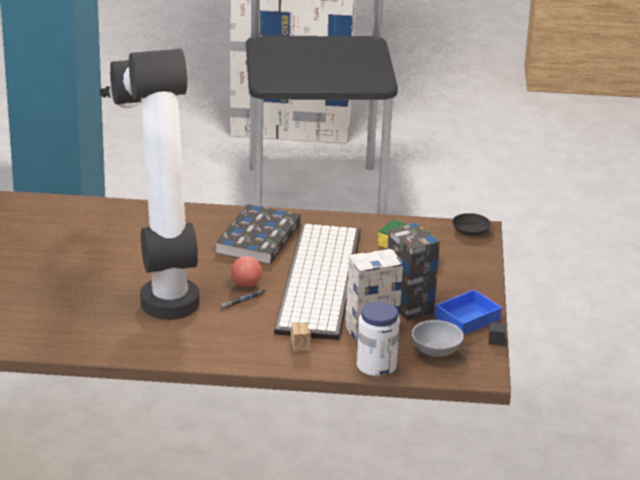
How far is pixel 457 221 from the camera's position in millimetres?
3636

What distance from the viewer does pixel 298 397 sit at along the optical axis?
13.817ft

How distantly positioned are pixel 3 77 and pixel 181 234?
2844 mm

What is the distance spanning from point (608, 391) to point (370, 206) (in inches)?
45.04

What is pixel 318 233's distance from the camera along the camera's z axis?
356.0 cm

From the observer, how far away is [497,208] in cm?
513.0

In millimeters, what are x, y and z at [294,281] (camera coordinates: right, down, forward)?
(-53, 86, 3381)

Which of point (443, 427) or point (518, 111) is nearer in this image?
point (443, 427)

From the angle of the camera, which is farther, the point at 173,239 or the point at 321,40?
the point at 321,40

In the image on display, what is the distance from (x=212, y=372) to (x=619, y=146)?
9.096ft

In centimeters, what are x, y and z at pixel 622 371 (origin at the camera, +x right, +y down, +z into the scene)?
(80.8, 35.1, 436.1)

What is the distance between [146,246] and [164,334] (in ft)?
0.583

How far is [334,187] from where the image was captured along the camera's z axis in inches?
205.42

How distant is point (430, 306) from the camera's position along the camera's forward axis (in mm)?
3311

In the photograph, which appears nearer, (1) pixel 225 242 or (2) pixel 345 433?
(1) pixel 225 242

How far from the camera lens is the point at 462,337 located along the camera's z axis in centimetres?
318.0

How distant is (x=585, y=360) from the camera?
14.441 feet
